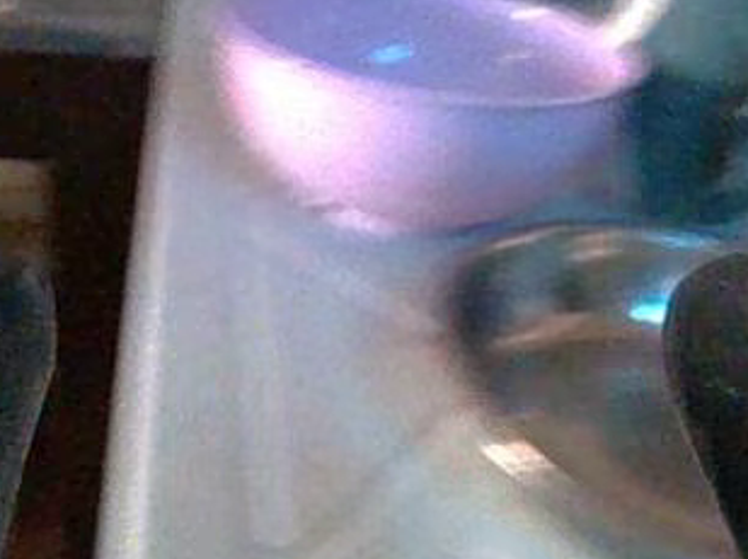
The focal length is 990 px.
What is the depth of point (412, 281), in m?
0.299
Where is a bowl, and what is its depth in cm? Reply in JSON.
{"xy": [415, 105], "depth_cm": 27.0}
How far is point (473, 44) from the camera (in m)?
0.377
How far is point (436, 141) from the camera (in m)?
0.277
